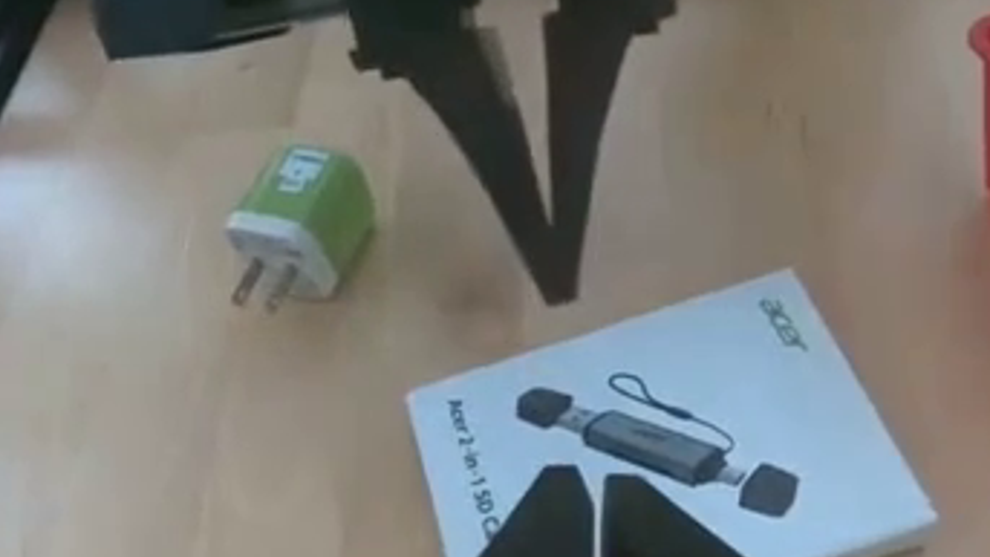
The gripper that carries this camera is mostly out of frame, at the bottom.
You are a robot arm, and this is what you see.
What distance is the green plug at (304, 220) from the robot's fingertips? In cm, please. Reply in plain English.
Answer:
Distance from the claw tips to the green plug at (304, 220) is estimated at 21.0 cm.
